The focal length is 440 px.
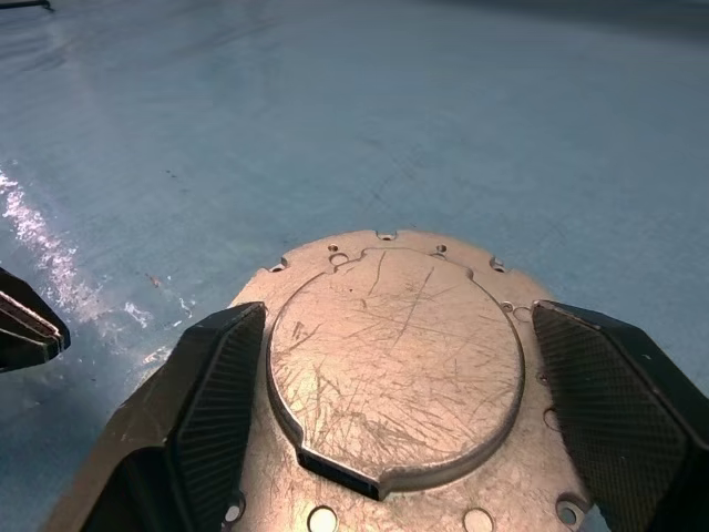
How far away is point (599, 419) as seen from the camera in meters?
0.075

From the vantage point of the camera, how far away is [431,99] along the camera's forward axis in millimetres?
303

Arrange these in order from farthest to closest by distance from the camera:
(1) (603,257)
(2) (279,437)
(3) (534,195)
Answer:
(3) (534,195)
(1) (603,257)
(2) (279,437)

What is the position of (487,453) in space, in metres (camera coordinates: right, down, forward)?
(0.026, 0.035, 0.080)

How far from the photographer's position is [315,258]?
0.123 metres

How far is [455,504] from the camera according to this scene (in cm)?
7.5

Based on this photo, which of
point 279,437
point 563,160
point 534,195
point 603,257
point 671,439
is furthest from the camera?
point 563,160

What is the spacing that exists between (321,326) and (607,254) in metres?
0.144

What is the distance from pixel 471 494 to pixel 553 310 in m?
0.042

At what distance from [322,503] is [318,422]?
1.4 centimetres

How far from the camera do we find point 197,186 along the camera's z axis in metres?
0.246

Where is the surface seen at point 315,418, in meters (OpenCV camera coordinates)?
(-0.006, 0.029, 0.083)

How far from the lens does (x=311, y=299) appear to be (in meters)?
0.107

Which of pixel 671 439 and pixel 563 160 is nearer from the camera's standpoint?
pixel 671 439

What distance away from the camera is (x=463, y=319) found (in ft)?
0.326

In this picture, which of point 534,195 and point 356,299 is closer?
point 356,299

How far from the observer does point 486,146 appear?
0.254 metres

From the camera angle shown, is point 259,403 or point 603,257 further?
point 603,257

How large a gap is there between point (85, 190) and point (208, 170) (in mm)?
72

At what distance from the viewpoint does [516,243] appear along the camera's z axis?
0.192 meters

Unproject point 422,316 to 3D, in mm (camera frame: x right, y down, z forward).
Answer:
(17, 12, 101)

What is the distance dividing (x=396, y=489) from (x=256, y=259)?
0.136m

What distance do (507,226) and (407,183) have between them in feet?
0.191
